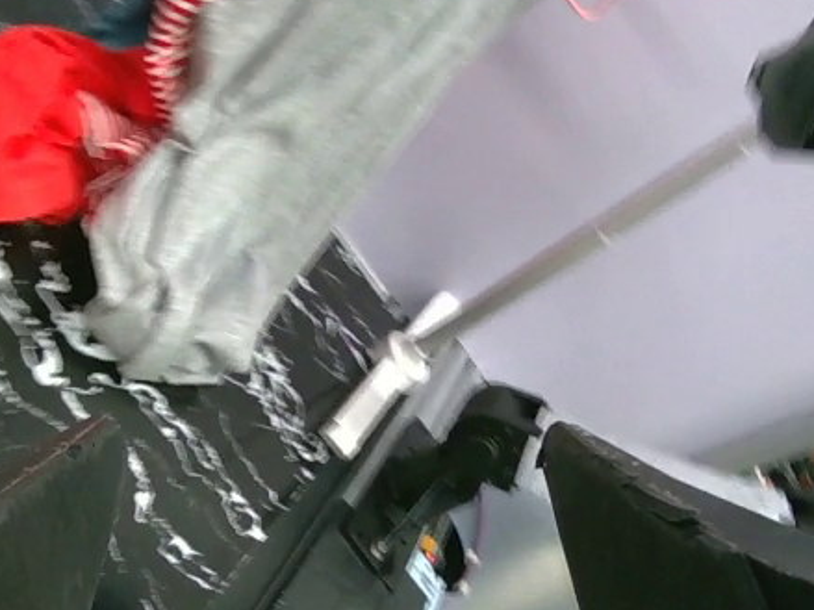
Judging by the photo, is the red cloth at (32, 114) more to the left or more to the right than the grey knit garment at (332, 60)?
left

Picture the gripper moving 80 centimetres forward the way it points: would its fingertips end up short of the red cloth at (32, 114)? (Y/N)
N

